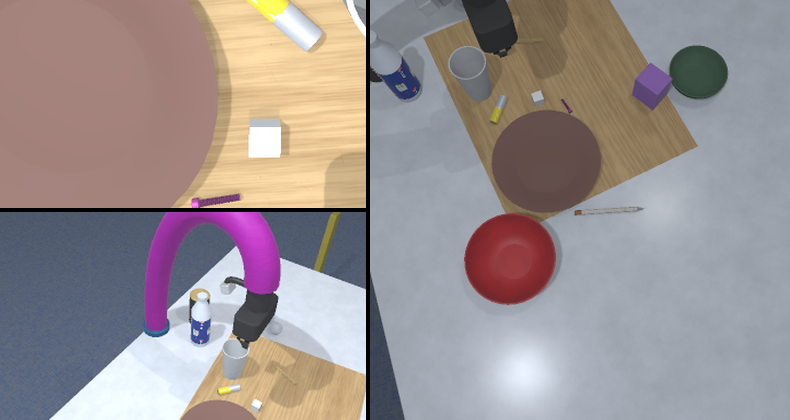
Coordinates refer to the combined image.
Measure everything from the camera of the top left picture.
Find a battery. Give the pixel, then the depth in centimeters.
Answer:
(278,9), 34.0 centimeters

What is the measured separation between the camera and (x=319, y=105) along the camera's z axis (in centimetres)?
37.1

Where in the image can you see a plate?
(48,80)

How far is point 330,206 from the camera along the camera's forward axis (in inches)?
15.34

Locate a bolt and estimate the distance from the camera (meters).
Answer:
[213, 201], 0.394 meters

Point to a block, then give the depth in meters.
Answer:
[264, 138], 0.360 meters

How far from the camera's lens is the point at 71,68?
15.16 inches

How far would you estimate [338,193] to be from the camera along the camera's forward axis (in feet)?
1.27
